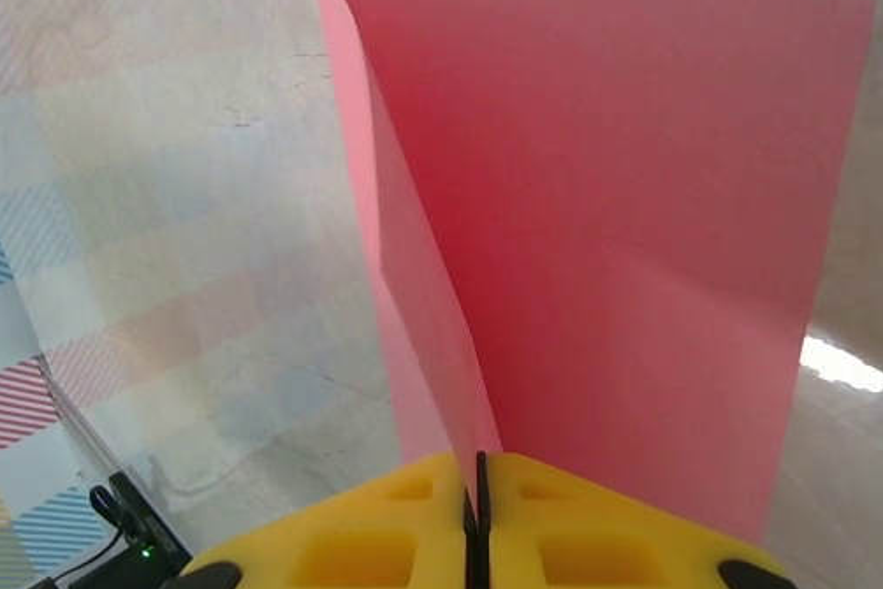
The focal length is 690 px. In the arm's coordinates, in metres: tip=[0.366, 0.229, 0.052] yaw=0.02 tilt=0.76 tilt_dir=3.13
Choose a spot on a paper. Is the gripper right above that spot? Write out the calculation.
Paper: pixel (618, 150)
Going straight down, the gripper lands at: (638, 356)
Error right in the picture ≈ -0.006 m
Error up in the picture ≈ 0.036 m
Picture right, in the arm's axes = (cos(yaw), sin(yaw)) = (cos(0.02), sin(0.02)) = (1.000, 0.020)
Picture up, in the arm's axes = (-sin(yaw), cos(yaw)) = (-0.020, 1.000)
Move = error right * picture right + error up * picture up = -0.006 * (1.000, 0.020) + 0.036 * (-0.020, 1.000) = (-0.007, 0.036) m
Target = tip + move = (0.366, 0.229) + (-0.007, 0.036) = (0.359, 0.265) m
Distance to move = sqrt((-0.007)^2 + 0.036^2) = 0.037 m
Lined up (within 0.02 m)? 0.037 >= 0.02, so no
